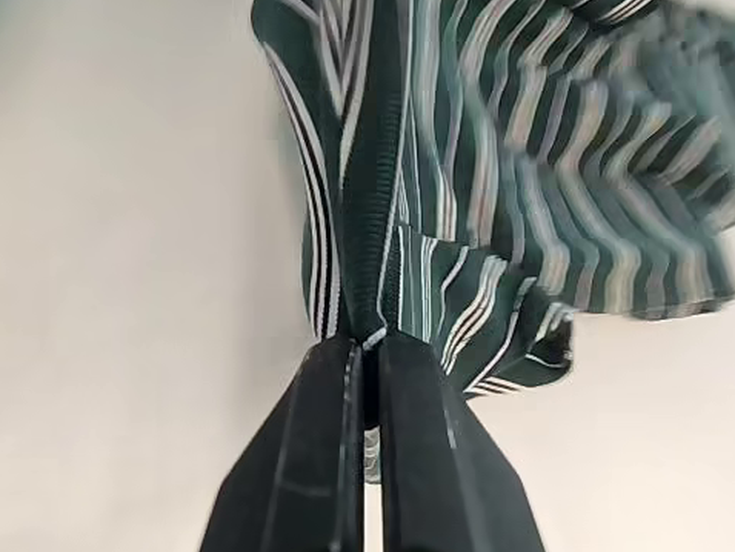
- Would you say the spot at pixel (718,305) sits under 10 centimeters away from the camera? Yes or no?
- No.
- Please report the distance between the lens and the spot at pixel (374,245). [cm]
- 9.7 centimeters.
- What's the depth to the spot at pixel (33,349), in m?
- 0.171 meters.
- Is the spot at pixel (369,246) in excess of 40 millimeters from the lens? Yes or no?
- Yes.
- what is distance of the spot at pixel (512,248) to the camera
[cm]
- 19.9 centimeters.
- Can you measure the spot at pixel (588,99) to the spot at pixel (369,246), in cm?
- 20.1 centimeters.
